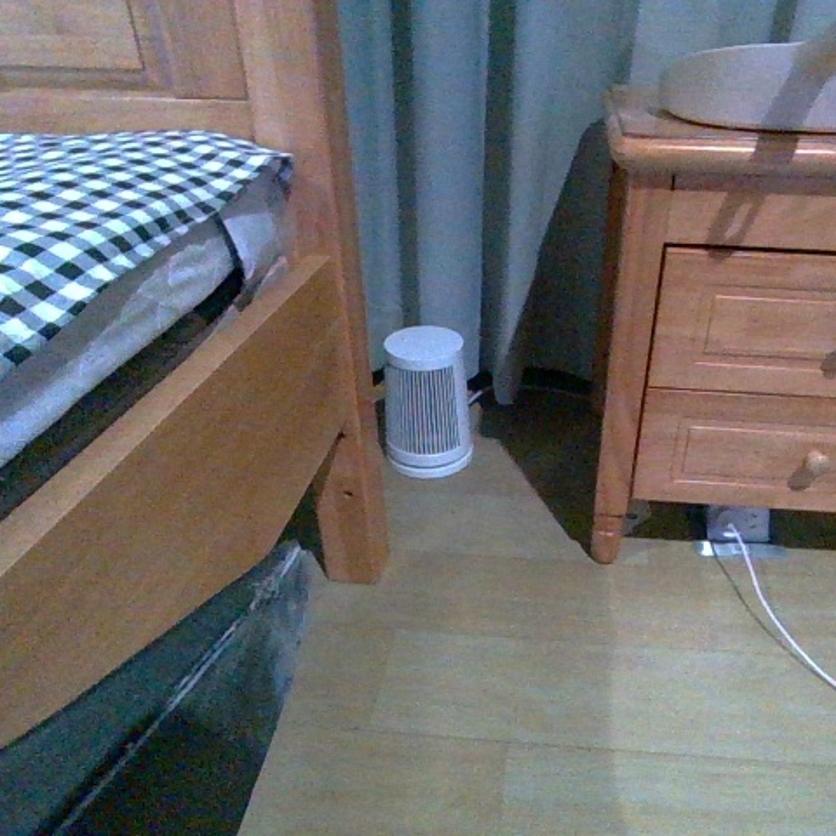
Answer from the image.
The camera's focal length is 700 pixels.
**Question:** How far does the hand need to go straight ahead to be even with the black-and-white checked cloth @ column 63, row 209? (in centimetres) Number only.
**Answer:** 29.4

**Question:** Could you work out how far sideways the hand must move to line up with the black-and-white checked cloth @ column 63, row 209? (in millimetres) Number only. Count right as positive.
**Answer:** -249

